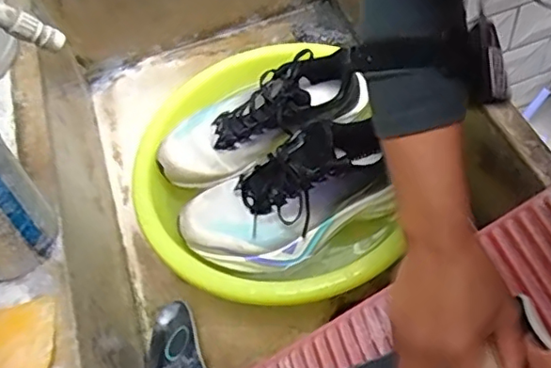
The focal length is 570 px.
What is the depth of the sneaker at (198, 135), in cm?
67.3
